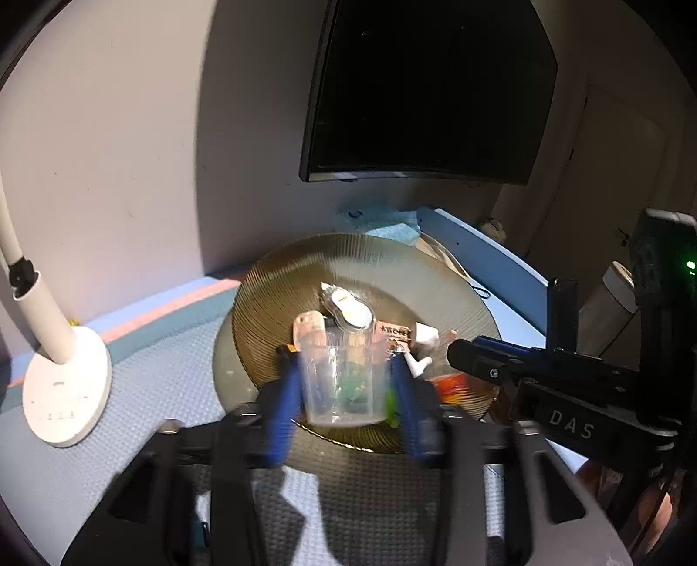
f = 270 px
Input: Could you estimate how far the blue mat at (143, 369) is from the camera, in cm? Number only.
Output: 21.4
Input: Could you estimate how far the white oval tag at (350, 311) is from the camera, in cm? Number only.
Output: 31.1
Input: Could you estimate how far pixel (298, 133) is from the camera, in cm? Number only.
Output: 31.0
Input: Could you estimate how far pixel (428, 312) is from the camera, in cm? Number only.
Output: 35.1
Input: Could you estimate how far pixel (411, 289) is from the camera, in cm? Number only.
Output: 36.4
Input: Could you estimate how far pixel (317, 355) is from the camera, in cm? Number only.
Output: 12.3
